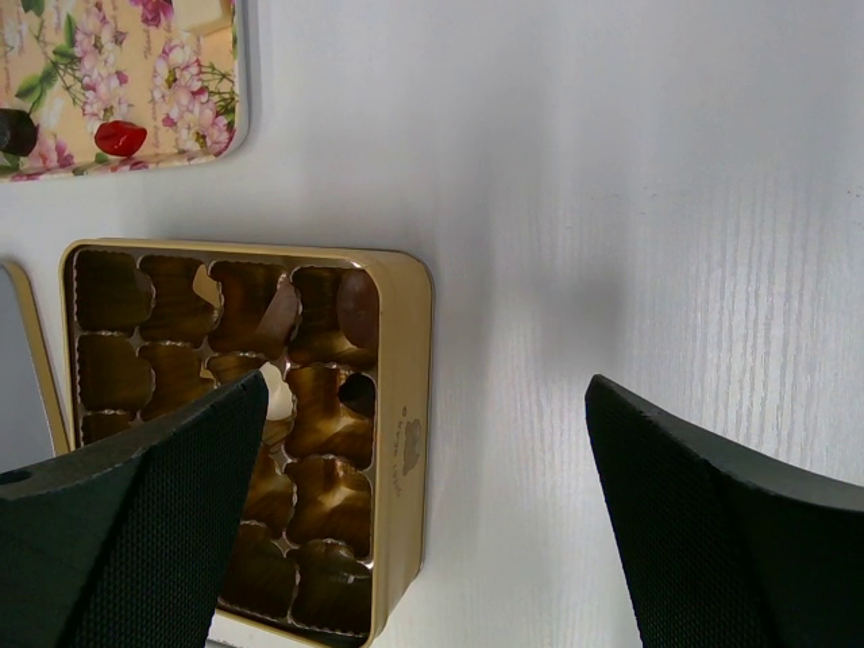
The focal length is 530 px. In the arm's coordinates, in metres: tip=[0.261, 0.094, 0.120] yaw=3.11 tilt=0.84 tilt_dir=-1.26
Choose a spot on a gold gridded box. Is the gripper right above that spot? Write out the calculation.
Gold gridded box: pixel (159, 311)
Where the gripper would land: (508, 341)
Gap right in the image ≈ -0.165 m
Gap up in the image ≈ 0.012 m
Image right, in the arm's axes = (cos(yaw), sin(yaw)) = (cos(3.11), sin(3.11)) = (-1.000, 0.032)
Image up, in the arm's axes = (-sin(yaw), cos(yaw)) = (-0.032, -1.000)
Move = gap right · image right + gap up · image up = -0.165 · (-1.000, 0.032) + 0.012 · (-0.032, -1.000) = (0.165, -0.017) m
Target = tip + move = (0.261, 0.094) + (0.165, -0.017) = (0.426, 0.077) m
Distance to move = √(0.165² + (-0.017)²) = 0.166 m
Lined up (within 0.02 m)? 0.166 ≥ 0.02, so no
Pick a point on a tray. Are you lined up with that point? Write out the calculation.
Tray: pixel (88, 64)
Where the gripper would land: (508, 341)
Gap right in the image ≈ -0.250 m
Gap up in the image ≈ 0.152 m
Image right, in the arm's axes = (cos(yaw), sin(yaw)) = (cos(3.11), sin(3.11)) = (-1.000, 0.032)
Image up, in the arm's axes = (-sin(yaw), cos(yaw)) = (-0.032, -1.000)
Move = gap right · image right + gap up · image up = -0.250 · (-1.000, 0.032) + 0.152 · (-0.032, -1.000) = (0.245, -0.160) m
Target = tip + move = (0.261, 0.094) + (0.245, -0.160) = (0.506, -0.066) m
Distance to move = √(0.245² + (-0.160)²) = 0.293 m
Lined up (within 0.02 m)? 0.293 ≥ 0.02, so no
